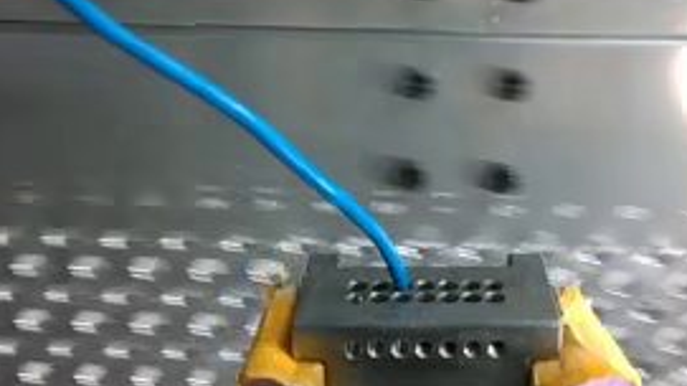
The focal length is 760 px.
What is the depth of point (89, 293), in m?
0.262
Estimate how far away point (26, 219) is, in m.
0.256
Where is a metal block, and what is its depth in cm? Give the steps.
Pixel: (449, 336)
Endpoints: (295, 323), (558, 323)
Apparent size = 558 - 295 = 263 px
True size: about 4.0 cm
Distance = focal length * true size / apparent size = 760 * 4.0 / 263 = 11.6 cm
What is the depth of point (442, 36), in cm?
23.8
